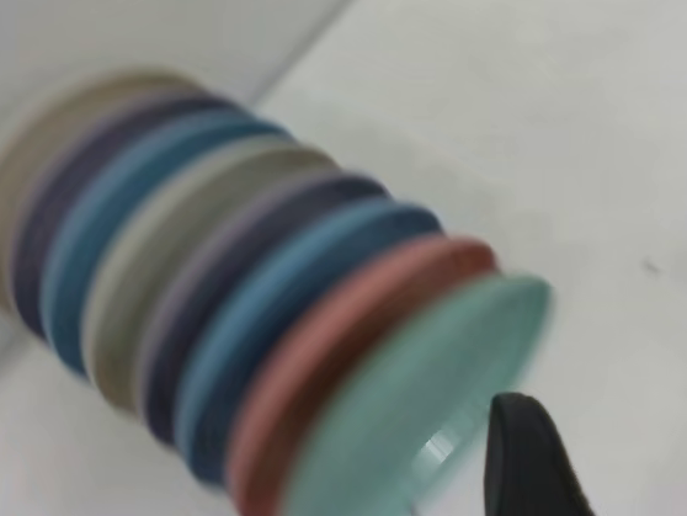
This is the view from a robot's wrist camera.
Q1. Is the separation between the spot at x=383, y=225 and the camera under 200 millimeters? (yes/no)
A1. no

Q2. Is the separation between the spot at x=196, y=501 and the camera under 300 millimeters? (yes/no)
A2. no

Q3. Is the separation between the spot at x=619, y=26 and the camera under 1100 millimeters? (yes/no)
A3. yes

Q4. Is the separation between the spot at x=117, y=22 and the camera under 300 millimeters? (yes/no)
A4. no

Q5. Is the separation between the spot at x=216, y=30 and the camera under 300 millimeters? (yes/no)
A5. no

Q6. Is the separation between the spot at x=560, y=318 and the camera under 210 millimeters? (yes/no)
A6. no

